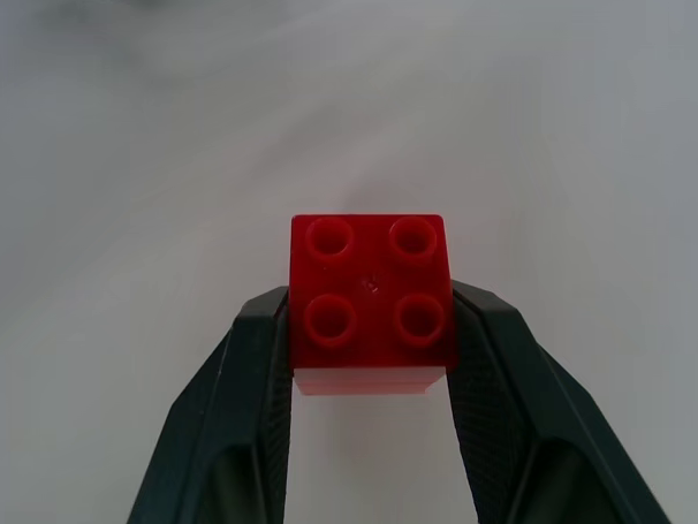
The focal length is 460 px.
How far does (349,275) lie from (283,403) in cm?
2.6

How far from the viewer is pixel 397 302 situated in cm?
8.4

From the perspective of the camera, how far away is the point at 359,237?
3.48 inches

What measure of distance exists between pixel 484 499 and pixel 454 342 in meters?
0.026

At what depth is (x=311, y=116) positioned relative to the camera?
180 millimetres

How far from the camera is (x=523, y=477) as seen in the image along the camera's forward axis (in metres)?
0.062

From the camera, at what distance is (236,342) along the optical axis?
6.9 cm

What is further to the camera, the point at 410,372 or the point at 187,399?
the point at 410,372

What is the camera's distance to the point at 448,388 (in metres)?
0.090

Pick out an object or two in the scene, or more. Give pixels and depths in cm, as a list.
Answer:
- red cube (370,289): 8.5 cm

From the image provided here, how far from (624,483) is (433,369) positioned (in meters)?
0.034

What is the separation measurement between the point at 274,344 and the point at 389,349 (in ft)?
0.074

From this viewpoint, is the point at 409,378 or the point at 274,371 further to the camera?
the point at 409,378

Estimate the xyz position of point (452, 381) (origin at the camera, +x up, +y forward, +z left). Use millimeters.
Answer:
(-23, 88, -20)

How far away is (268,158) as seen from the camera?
0.169 metres

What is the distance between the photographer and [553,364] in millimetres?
67

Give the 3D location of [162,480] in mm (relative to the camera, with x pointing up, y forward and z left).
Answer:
(-27, 55, 23)
